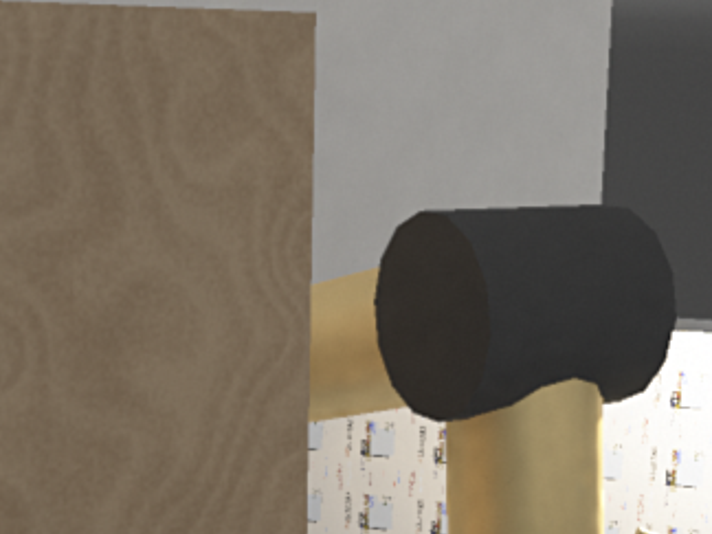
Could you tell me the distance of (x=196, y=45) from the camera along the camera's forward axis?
59.2 cm

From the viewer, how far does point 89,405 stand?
58.0cm

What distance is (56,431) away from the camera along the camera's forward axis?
57.2cm

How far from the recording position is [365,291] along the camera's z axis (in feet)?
2.810

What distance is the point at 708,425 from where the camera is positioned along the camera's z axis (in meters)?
1.207

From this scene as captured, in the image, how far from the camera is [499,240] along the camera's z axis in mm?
761

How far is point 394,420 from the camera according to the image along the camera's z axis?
1.282 m

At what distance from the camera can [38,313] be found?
563 millimetres
